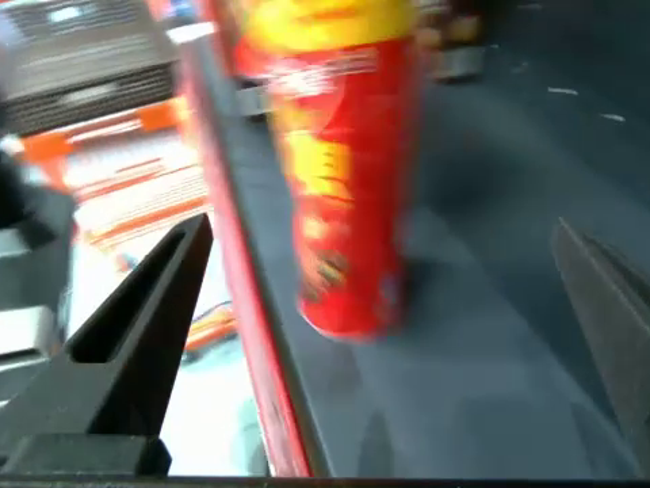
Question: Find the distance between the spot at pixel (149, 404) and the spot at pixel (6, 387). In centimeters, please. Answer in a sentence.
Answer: The actual distance between the spot at pixel (149, 404) and the spot at pixel (6, 387) is close to 38.5 cm.

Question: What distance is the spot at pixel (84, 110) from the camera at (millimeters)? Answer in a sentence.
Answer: From the viewpoint of this photo, the spot at pixel (84, 110) is 818 mm away.

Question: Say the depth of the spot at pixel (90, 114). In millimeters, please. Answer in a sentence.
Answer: The spot at pixel (90, 114) appears at a camera distance of 823 mm.

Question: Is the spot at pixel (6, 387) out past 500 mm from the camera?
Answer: No

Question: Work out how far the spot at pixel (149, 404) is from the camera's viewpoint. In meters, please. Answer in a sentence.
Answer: Looking through the camera, the spot at pixel (149, 404) is about 0.086 m away.

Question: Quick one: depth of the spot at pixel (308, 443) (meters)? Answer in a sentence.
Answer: Looking through the camera, the spot at pixel (308, 443) is about 0.199 m away.

